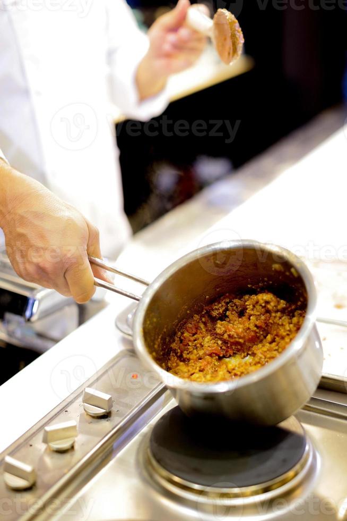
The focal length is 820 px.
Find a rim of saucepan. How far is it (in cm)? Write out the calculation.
Pixel: (245, 378)
Opposite edges: (136, 351), (314, 285)
Apparent size = sqrt((314 - 136)^2 + (351 - 285)^2) = 190 px
Actual size: about 16.8 cm
Depth = focal length * actual size / apparent size = 820 * 16.8 / 190 = 72.5 cm
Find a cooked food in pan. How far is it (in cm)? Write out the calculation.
Pixel: (233, 336)
Opposite edges: (162, 365), (304, 309)
Apparent size = sqrt((304 - 162)^2 + (365 - 309)^2) = 153 px
Actual size: about 15.2 cm
Depth = focal length * actual size / apparent size = 820 * 15.2 / 153 = 81.5 cm
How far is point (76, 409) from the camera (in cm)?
83.1
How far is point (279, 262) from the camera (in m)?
0.781
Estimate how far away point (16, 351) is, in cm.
104.0
